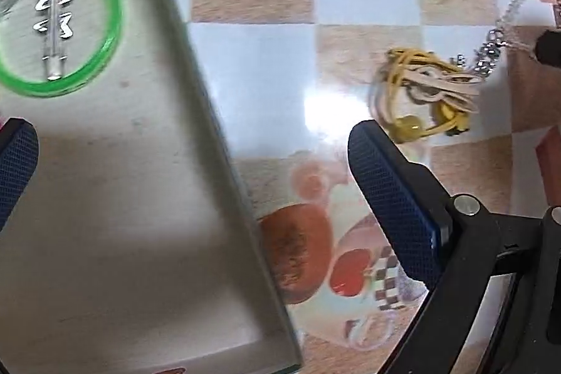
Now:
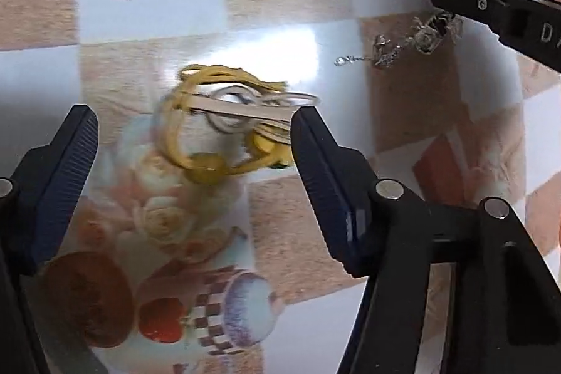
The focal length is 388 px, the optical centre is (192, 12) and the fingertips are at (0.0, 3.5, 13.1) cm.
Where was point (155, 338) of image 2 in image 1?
[339, 291]
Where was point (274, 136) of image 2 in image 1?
[456, 105]
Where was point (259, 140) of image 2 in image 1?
[444, 109]
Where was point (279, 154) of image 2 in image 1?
[457, 121]
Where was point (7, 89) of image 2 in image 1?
[250, 55]
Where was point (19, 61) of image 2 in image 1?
[261, 33]
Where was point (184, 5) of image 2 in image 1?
[391, 2]
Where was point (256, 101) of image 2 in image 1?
[444, 78]
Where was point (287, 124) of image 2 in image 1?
[466, 97]
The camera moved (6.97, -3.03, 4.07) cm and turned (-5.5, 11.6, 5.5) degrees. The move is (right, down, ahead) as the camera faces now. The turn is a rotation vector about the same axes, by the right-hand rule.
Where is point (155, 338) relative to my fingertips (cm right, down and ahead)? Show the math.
In image 1: (339, 291)
Lens distortion: too large to triangulate
Estimated depth ≈ 12.8 cm
Right of the camera ≈ -1.7 cm
Down from the camera ≈ 14.7 cm
Offset = (right, down, depth) − fingertips = (-1.7, 14.7, 12.8) − (0.0, 3.5, 13.1) = (-1.7, 11.2, -0.3) cm
If I closed now, would that point be between the fingertips? no
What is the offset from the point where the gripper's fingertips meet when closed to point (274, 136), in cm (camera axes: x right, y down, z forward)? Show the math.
In image 1: (456, 105)
Lens distortion: too large to triangulate
Estimated depth ≈ 15.0 cm
Right of the camera ≈ 3.3 cm
Down from the camera ≈ 5.0 cm
Offset = (right, down, depth) − fingertips = (3.3, 5.0, 15.0) − (0.0, 3.5, 13.1) = (3.3, 1.5, 1.9) cm
If I closed now, would that point be between the fingertips? no
